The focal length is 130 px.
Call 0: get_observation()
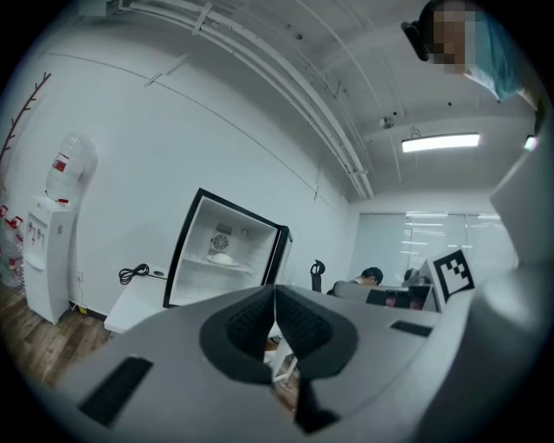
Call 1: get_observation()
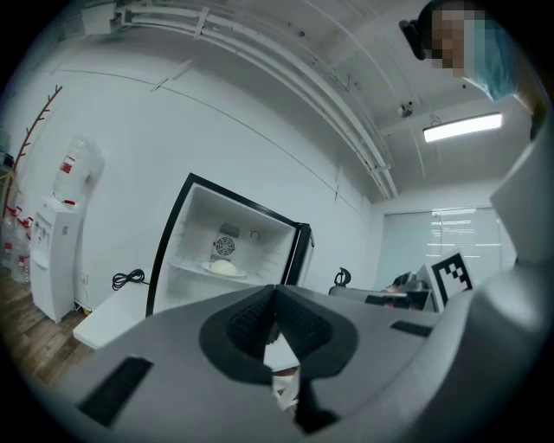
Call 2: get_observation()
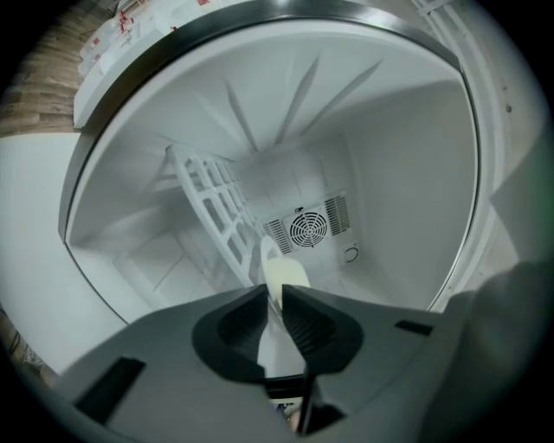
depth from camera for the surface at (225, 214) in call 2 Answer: About 0.1 meters.
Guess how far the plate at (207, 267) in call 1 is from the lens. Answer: About 0.4 meters.
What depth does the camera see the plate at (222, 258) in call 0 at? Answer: About 0.5 meters.
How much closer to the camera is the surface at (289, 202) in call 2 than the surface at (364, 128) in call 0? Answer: 1.3 meters.
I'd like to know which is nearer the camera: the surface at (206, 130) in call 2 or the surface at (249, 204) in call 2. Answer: The surface at (206, 130) in call 2.
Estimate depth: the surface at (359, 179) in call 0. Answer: About 2.2 meters.
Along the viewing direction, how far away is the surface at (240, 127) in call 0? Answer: About 1.2 meters.
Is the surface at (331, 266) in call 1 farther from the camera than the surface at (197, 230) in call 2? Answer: Yes.
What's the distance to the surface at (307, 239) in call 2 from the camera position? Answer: About 0.3 meters.
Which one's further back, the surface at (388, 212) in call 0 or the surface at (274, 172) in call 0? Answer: The surface at (388, 212) in call 0.
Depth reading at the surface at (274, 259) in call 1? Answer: About 0.5 meters.
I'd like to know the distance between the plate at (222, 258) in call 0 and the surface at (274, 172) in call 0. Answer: About 1.2 meters.
